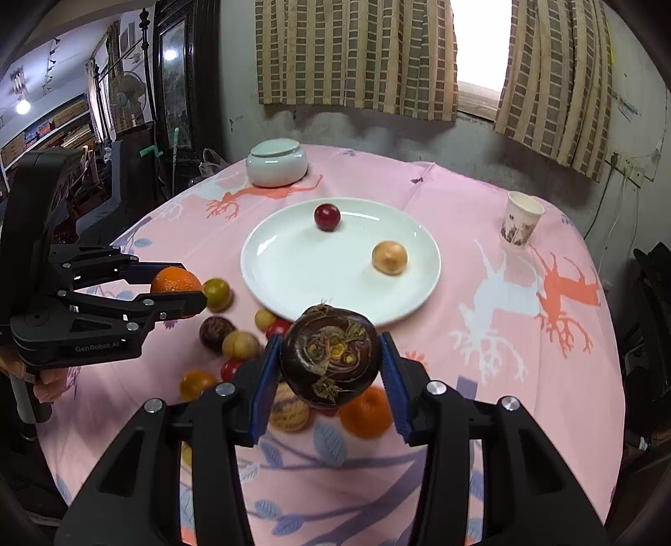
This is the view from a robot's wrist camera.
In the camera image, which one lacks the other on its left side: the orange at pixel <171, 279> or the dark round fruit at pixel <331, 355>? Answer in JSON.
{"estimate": "the orange"}
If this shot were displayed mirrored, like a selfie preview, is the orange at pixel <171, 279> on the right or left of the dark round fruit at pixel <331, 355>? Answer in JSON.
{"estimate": "right"}
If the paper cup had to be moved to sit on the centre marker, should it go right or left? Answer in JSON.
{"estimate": "left"}
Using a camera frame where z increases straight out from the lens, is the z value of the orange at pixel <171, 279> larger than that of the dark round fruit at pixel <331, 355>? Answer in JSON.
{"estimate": "yes"}
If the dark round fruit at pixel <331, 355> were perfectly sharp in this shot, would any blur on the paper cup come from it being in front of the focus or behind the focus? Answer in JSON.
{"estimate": "behind the focus"}
